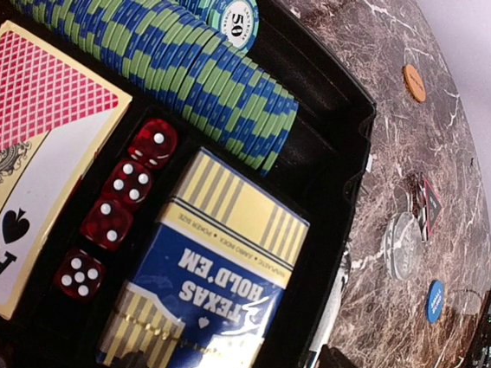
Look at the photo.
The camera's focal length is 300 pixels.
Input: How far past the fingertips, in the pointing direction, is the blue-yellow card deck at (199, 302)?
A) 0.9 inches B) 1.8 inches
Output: A)
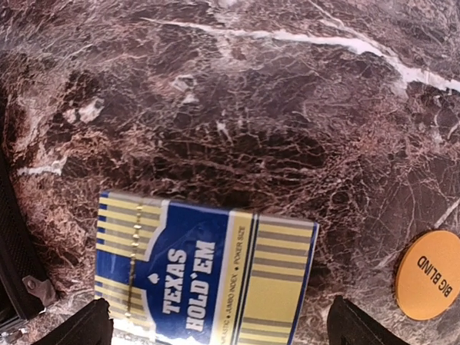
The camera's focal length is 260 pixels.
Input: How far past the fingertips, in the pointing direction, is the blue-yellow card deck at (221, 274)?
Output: 0.4 inches.
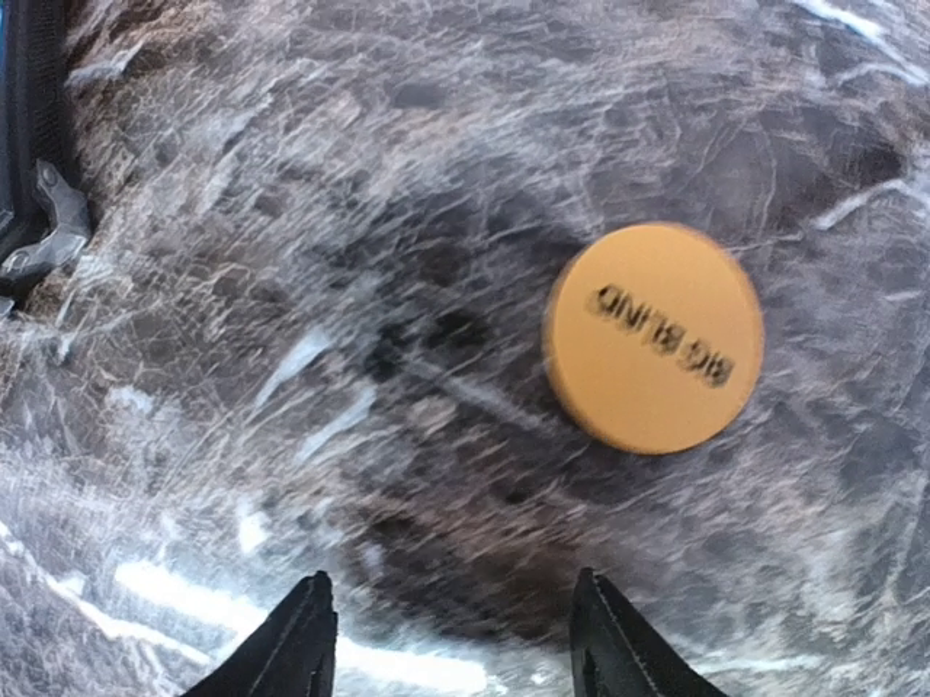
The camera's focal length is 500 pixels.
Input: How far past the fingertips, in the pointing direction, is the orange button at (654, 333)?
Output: 1.1 inches.
